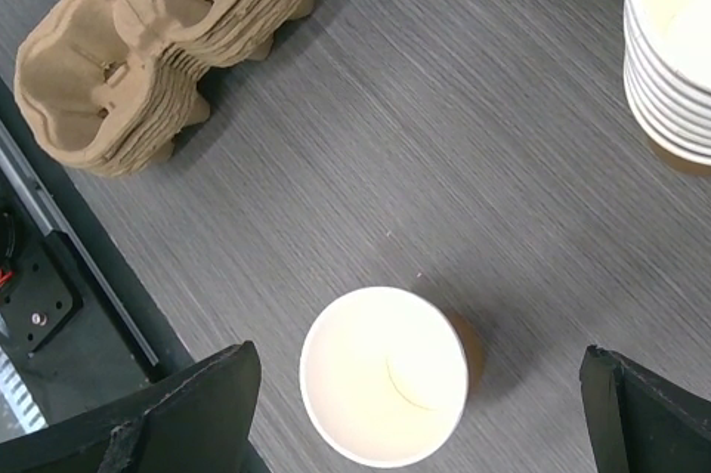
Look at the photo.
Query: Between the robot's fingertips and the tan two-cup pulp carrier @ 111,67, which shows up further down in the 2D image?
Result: the robot's fingertips
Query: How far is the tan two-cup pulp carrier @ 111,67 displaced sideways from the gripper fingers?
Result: left by 222 millimeters
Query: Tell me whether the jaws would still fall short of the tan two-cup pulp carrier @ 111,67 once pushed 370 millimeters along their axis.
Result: nope
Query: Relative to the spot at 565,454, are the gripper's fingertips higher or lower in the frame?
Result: higher
